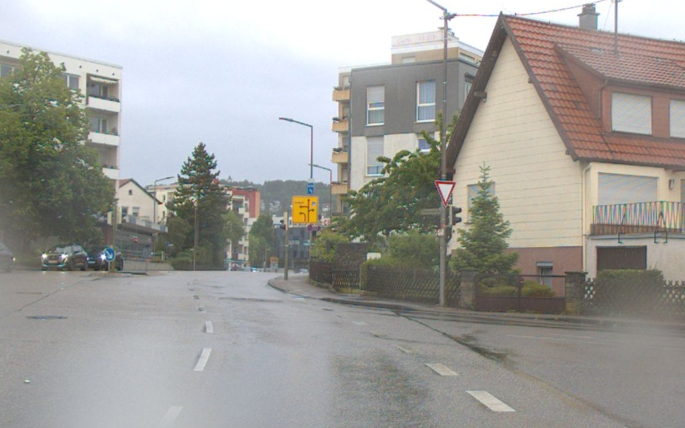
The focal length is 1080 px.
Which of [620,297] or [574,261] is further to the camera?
[574,261]

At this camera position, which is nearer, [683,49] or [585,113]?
[585,113]

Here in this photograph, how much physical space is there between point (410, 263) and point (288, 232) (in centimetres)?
1639

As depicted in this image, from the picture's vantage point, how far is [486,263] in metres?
31.9

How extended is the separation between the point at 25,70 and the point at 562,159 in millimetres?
51241

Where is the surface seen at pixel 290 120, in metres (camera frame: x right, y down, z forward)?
(-2.94, -5.10, 62.61)

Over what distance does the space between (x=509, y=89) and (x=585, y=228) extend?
5.92m

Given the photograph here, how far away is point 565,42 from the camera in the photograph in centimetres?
3619

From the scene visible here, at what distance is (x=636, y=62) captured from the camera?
36453 mm

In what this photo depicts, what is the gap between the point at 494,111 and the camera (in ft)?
121

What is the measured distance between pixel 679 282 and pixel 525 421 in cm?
1790

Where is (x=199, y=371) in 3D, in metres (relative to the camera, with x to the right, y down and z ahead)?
(-1.76, 1.85, 13.35)

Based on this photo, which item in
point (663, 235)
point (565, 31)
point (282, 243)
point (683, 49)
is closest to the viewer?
point (663, 235)

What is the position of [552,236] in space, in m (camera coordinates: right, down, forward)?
(6.60, 0.66, 33.80)

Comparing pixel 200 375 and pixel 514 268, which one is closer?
pixel 200 375

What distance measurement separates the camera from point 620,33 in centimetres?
3804

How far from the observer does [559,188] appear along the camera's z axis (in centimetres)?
3361

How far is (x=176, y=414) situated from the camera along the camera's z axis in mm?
10246

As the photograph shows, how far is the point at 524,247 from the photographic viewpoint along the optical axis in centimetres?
3507

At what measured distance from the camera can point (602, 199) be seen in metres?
32.7

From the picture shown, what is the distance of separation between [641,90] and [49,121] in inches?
1892

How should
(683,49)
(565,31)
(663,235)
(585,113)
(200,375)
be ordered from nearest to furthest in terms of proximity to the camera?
(200,375) → (663,235) → (585,113) → (565,31) → (683,49)

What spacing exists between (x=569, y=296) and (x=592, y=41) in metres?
11.7
